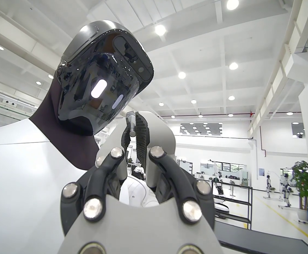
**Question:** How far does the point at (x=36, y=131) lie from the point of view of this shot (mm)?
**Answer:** About 196 mm.

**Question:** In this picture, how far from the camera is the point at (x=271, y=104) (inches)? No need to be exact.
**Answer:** About 207 in.

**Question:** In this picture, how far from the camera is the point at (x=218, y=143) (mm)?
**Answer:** About 7232 mm.

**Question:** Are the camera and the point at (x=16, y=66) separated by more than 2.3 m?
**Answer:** Yes.

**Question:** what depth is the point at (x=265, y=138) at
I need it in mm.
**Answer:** About 6528 mm.

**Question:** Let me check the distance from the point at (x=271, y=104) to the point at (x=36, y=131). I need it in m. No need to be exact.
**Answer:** About 7.06 m.

